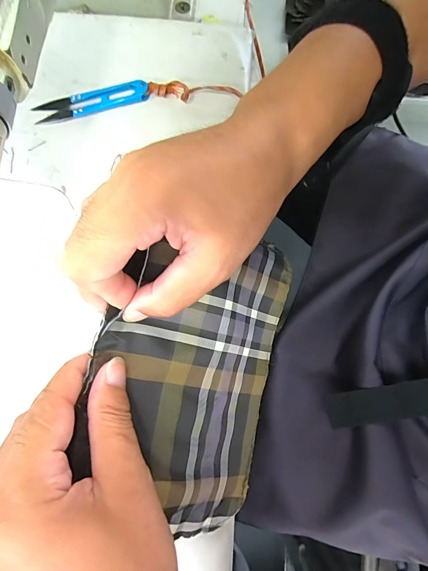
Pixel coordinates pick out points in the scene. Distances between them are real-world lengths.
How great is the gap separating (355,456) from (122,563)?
0.925 ft

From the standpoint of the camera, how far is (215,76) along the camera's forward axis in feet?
0.989

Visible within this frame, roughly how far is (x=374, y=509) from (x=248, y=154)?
330mm

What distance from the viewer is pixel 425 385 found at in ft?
1.036

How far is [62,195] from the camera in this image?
277 mm

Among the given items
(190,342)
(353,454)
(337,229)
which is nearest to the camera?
(190,342)

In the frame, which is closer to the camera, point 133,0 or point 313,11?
point 133,0

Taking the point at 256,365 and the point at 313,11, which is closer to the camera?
the point at 256,365

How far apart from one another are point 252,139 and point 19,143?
235mm

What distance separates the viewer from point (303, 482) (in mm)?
323

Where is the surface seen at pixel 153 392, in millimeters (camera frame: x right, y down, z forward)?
(-36, 64, 197)

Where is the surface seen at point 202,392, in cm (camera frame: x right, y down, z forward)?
(-0.7, 6.9, 21.3)

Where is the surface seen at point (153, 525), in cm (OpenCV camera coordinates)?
(-2.6, 10.2, 13.9)

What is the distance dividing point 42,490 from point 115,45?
0.349 m

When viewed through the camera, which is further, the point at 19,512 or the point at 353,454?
the point at 353,454

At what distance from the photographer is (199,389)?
0.212m

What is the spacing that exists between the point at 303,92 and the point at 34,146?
23.7 cm

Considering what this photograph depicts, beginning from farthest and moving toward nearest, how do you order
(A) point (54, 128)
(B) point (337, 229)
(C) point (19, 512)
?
(B) point (337, 229), (A) point (54, 128), (C) point (19, 512)

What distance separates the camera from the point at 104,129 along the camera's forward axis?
0.288 meters

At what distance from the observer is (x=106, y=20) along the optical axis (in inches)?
12.20

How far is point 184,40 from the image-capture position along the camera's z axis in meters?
0.305

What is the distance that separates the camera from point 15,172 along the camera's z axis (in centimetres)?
28.1

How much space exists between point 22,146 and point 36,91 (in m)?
0.054
